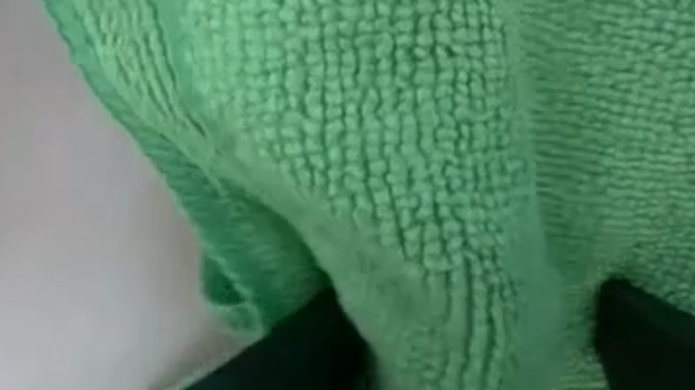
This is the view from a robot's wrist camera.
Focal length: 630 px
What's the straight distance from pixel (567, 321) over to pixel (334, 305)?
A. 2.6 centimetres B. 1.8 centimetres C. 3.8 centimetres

C. 3.8 centimetres

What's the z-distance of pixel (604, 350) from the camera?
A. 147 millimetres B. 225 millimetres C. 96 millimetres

C. 96 millimetres

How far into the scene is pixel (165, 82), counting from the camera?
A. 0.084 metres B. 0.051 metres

A. 0.084 metres

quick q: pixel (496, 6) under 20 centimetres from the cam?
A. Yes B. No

A. Yes

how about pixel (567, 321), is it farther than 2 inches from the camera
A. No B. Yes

B. Yes

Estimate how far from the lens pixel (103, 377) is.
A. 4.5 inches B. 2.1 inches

A. 4.5 inches

